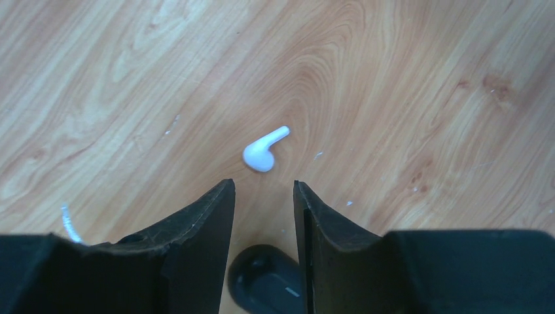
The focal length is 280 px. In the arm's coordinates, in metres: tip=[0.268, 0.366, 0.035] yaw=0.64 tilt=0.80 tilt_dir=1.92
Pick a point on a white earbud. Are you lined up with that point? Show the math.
White earbud: pixel (264, 151)
Going straight down, the gripper lands at: (255, 181)
Gap right in the image ≈ 0.005 m
Gap up in the image ≈ 0.019 m
Image right, in the arm's axes = (cos(yaw), sin(yaw)) = (cos(0.64), sin(0.64)) = (0.802, 0.597)
Image up, in the arm's axes = (-sin(yaw), cos(yaw)) = (-0.597, 0.802)
Move = gap right × image right + gap up × image up = 0.005 × (0.802, 0.597) + 0.019 × (-0.597, 0.802) = (-0.007, 0.018) m
Target = tip + move = (0.268, 0.366) + (-0.007, 0.018) = (0.261, 0.384) m
Length of the move = √((-0.007)² + 0.018²) = 0.019 m
Lined up (within 0.02 m)? 0.019 < 0.02, so yes
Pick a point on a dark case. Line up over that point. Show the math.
Dark case: pixel (265, 282)
Going straight down, the gripper lands at: (255, 181)
Gap right in the image ≈ 0.000 m
Gap up in the image ≈ -0.052 m
Image right, in the arm's axes = (cos(yaw), sin(yaw)) = (cos(0.64), sin(0.64)) = (0.802, 0.597)
Image up, in the arm's axes = (-sin(yaw), cos(yaw)) = (-0.597, 0.802)
Move = gap right × image right + gap up × image up = 0.000 × (0.802, 0.597) + (-0.052) × (-0.597, 0.802) = (0.031, -0.042) m
Target = tip + move = (0.268, 0.366) + (0.031, -0.042) = (0.299, 0.324) m
Length of the move = √(0.031² + (-0.042)²) = 0.052 m
Lined up to begin with (within 0.02 m)? 0.052 ≥ 0.02, so no
